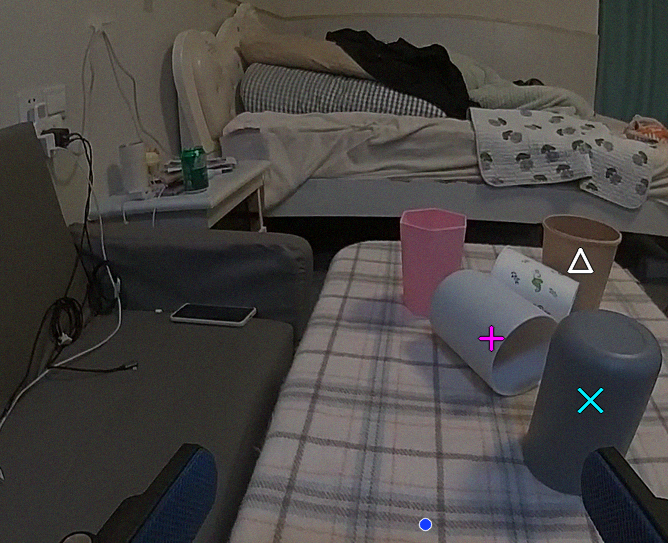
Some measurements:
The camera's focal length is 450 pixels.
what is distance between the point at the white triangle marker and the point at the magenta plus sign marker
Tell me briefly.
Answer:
approx 17.6 cm
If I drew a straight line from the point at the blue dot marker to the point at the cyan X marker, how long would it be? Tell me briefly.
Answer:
Close to 11.6 cm.
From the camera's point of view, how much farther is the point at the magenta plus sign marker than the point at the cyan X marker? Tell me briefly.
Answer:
Approximately 10.0 cm.
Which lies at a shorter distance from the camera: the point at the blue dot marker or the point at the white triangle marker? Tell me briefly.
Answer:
The point at the blue dot marker, it seems.
